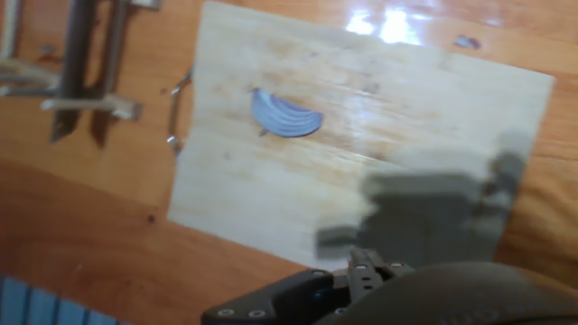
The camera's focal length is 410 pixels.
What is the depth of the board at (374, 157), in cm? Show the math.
Physical span ≈ 32.5 cm
Opposite edges: (193, 119), (517, 187)
Span in pixels = √((517 - 193)² + (187 - 119)²) = 331 px
Depth = focal length · physical span / span in pixels = 410 · 32.5 / 331 = 40.3 cm
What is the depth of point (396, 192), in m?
0.40
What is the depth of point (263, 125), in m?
0.41
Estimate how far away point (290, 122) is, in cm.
40.7
